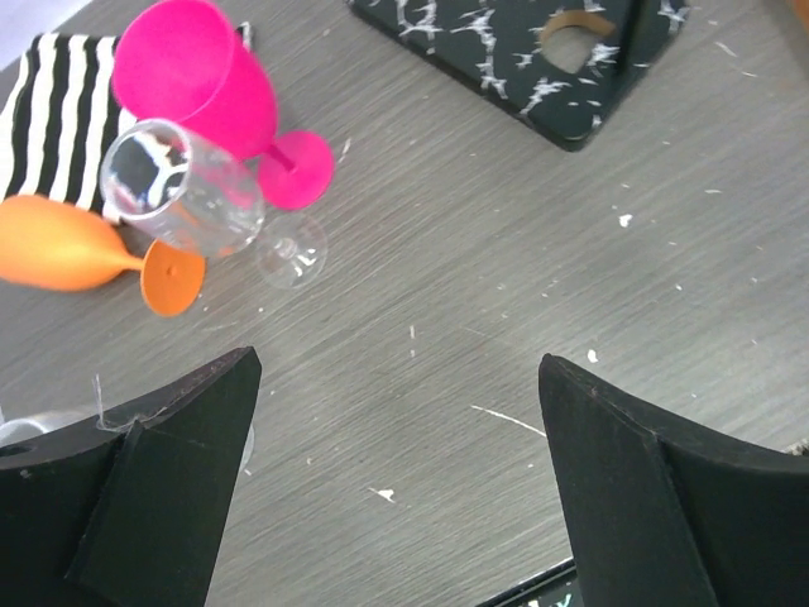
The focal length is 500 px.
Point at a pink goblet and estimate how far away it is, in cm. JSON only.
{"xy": [183, 68], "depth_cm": 32.7}
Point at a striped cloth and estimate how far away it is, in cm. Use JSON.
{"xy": [63, 116], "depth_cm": 51.3}
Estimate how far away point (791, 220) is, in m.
0.346
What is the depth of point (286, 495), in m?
0.404
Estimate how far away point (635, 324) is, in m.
0.361
